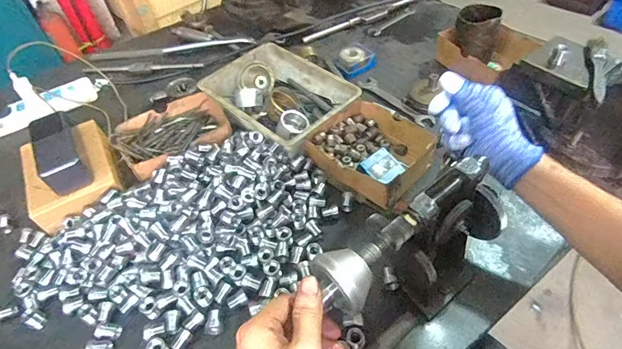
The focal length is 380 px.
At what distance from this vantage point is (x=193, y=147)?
1.950 feet

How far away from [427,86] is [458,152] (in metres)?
0.263

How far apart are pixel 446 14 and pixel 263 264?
2.434 ft

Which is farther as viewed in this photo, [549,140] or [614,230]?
[549,140]

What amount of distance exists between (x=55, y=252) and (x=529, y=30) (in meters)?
2.637

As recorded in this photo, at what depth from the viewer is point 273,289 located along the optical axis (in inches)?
18.29

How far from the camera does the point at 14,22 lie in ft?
5.918

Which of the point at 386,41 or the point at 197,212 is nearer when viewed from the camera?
the point at 197,212

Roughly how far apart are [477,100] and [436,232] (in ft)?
0.494

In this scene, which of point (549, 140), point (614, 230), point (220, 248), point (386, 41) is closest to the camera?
point (614, 230)

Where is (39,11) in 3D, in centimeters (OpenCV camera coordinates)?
(-135.0, -81.0, 190.3)

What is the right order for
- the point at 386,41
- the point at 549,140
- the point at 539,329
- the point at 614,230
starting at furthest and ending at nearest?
the point at 539,329, the point at 386,41, the point at 549,140, the point at 614,230

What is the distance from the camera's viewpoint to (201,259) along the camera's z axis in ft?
1.632

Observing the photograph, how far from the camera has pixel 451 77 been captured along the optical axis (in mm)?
420

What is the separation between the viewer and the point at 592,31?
2.013 meters

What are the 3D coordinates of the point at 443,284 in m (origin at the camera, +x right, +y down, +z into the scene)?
(0.160, 0.132, 0.459)

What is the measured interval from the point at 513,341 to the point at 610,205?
2.511ft

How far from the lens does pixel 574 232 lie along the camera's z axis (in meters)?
0.395

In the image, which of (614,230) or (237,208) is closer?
(614,230)

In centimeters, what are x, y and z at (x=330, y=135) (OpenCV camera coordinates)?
(3.1, -6.2, 60.8)

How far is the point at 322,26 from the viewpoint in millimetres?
889

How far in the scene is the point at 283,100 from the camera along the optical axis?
0.678m

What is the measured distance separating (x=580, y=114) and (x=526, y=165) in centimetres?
22.3
